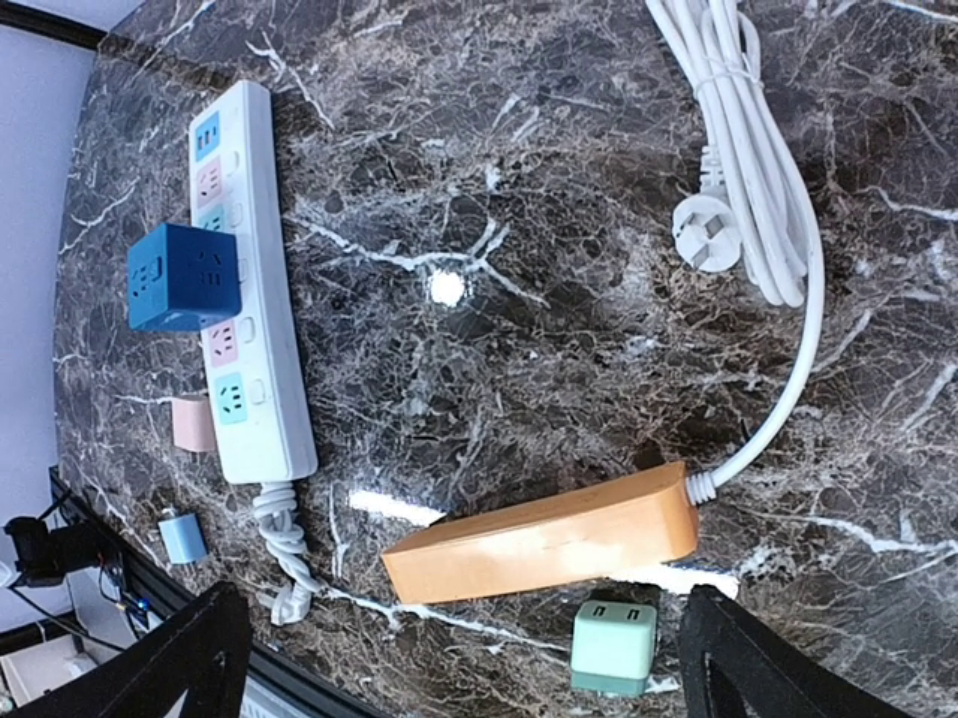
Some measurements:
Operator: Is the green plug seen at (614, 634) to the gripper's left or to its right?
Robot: right
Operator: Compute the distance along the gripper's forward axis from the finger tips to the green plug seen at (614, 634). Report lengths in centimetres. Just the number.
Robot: 7.9
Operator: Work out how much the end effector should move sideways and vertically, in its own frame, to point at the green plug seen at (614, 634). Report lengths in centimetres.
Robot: right: 7.3, down: 13.0
